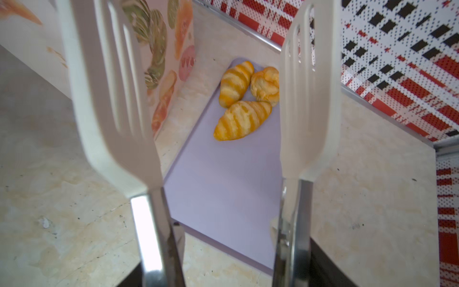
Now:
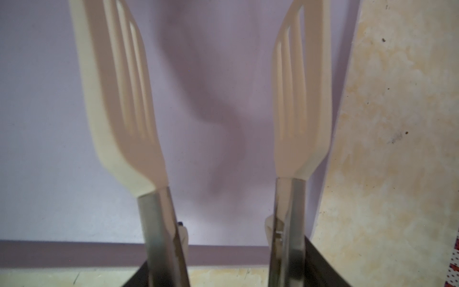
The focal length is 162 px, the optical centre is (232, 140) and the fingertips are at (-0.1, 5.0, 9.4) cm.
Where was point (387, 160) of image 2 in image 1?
[350, 240]
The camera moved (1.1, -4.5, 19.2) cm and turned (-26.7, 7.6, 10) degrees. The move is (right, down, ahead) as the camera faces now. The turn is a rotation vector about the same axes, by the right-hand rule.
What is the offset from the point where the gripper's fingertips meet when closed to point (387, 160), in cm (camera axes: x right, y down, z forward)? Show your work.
Match in image 1: (350, 240)
Lens distortion: small
Corrected for the turn = (350, 240) rotated by (26.7, -7.6, -10) degrees = (315, 135)
Shift in x = 315 - 387 = -72 px
Pixels from centre = 315 - 232 = 83 px
Depth = (focal length * move right - pixels from centre * move ahead) / shift = (162 * 1.1 - 83 * 19.2) / (-72) = (178.2 - 1593.6) / (-72) = -1415.4 / (-72) = 19.7 cm
Right of the camera = (x - centre x) * depth / focal length = (387 - 232) * 19.7 / 162 = 18.8 cm
Down from the camera = (y - centre y) * depth / focal length = (160 - 140) * 19.7 / 162 = 2.4 cm
Offset = (right, down, depth) - fingertips = (18.8, 2.4, 19.7) - (-0.1, 5.0, 9.4) = (18.9, -2.6, 10.3) cm
Between the fingers? no
